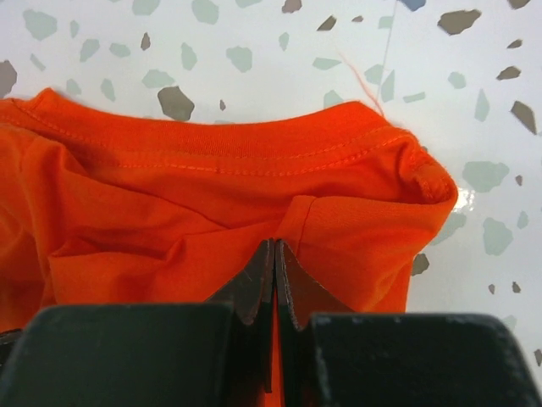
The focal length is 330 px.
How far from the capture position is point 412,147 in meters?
0.15

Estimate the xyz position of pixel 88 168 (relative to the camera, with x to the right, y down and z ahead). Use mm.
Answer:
(-96, -20, 167)

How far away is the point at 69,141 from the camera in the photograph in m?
0.17

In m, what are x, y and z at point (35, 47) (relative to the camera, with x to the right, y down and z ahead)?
(-0.130, -0.087, 0.178)

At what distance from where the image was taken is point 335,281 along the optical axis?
0.15 m

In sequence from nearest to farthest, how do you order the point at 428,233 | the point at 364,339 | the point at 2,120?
the point at 364,339, the point at 428,233, the point at 2,120

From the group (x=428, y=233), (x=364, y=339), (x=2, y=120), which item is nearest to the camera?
(x=364, y=339)

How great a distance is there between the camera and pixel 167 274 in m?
0.17

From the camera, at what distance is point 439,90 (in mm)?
164

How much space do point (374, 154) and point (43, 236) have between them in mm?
158

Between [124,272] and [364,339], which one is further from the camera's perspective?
[124,272]

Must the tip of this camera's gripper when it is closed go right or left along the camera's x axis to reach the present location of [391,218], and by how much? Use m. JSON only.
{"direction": "right", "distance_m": 0.051}

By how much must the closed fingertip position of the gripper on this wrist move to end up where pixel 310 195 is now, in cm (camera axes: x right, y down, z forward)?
(1.7, -2.4, 1.5)

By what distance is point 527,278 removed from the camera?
6.62 inches

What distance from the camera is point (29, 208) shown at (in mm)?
147

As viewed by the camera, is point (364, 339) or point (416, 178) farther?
point (416, 178)

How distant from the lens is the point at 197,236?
0.557 ft

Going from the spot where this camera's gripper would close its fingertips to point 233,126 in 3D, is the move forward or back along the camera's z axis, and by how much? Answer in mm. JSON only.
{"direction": "forward", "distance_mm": 21}

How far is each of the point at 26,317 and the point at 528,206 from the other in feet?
0.87

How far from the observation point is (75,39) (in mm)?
176

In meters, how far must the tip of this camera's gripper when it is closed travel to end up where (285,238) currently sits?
0.01

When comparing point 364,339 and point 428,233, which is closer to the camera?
point 364,339

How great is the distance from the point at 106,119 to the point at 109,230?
5.9 centimetres

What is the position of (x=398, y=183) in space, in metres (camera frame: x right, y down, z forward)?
(0.058, -0.012, 0.161)

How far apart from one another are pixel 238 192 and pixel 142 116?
6.7cm

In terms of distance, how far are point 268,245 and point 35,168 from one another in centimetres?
10.6

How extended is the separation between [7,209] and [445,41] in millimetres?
228
